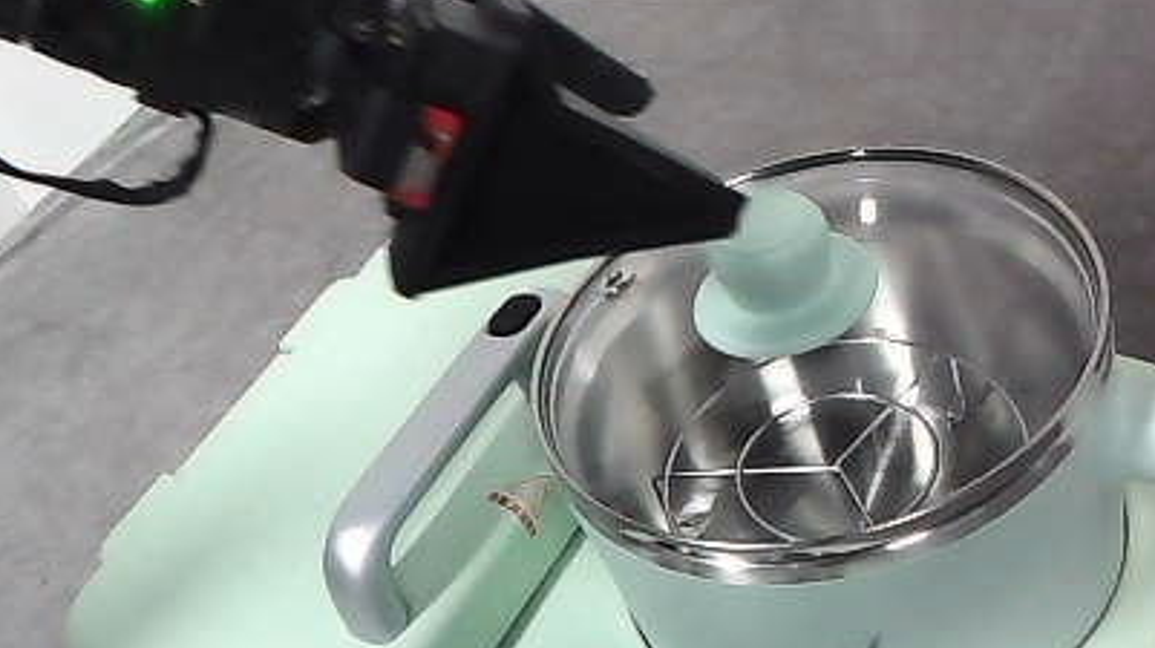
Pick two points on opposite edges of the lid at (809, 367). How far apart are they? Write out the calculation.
True size ≈ 15.3 cm
Opposite edges: (547, 450), (1102, 276)
Size in the image = √((1102 − 547)² + (450 − 276)²) = 582 px
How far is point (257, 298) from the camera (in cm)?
78.5
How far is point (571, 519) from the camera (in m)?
0.462
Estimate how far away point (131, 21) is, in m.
0.284
